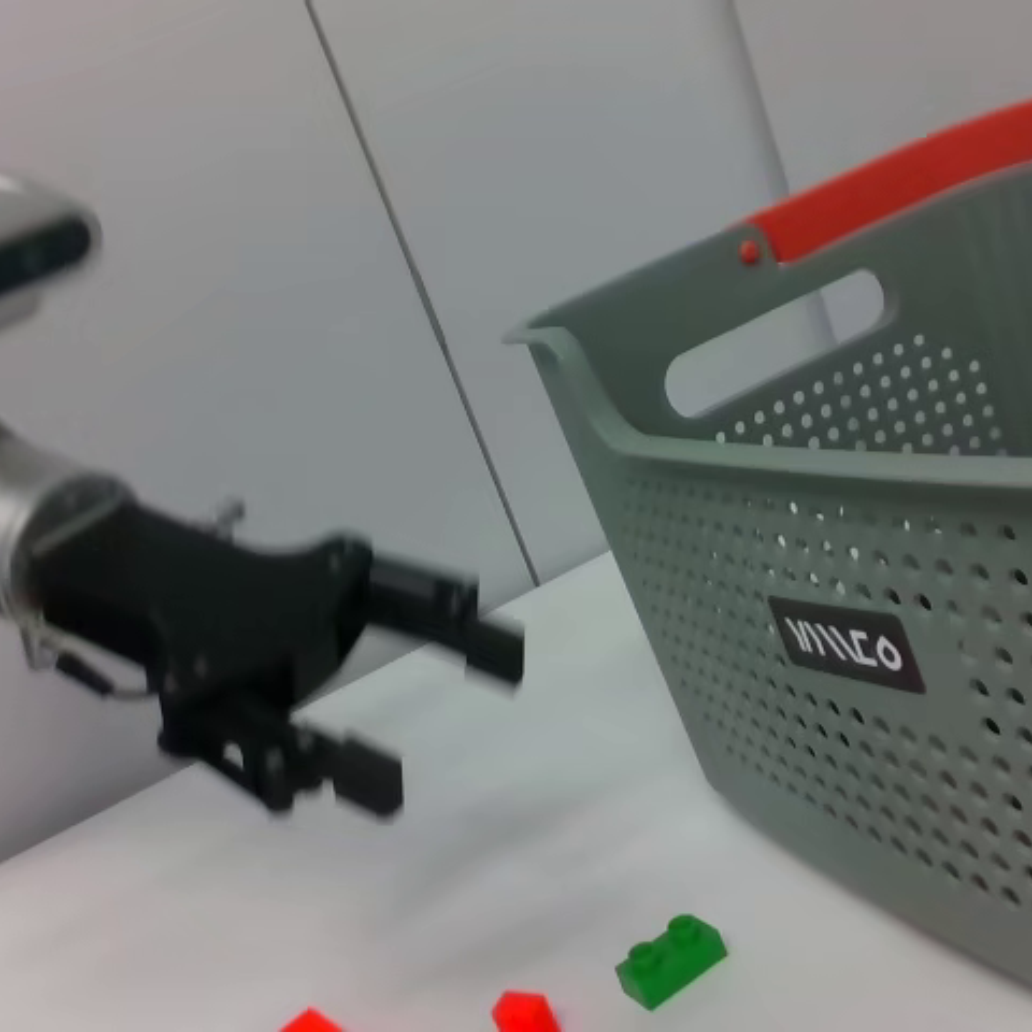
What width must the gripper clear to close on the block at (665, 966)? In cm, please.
roughly 1.6 cm
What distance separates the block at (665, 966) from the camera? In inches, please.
It's about 15.9 in away.
